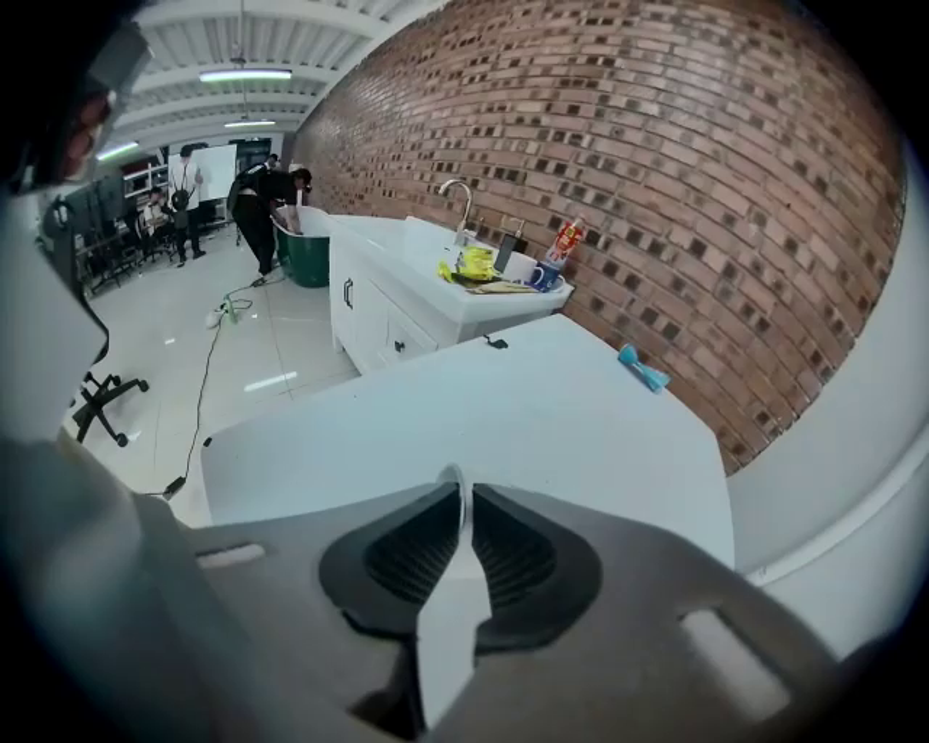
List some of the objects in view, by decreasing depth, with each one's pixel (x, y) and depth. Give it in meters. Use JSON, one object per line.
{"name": "green trash bin", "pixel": [304, 259], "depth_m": 1.564}
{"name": "blue mug", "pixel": [545, 277], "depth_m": 0.601}
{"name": "red bottle", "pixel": [569, 235], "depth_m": 0.523}
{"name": "light blue brush", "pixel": [655, 379], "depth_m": 0.429}

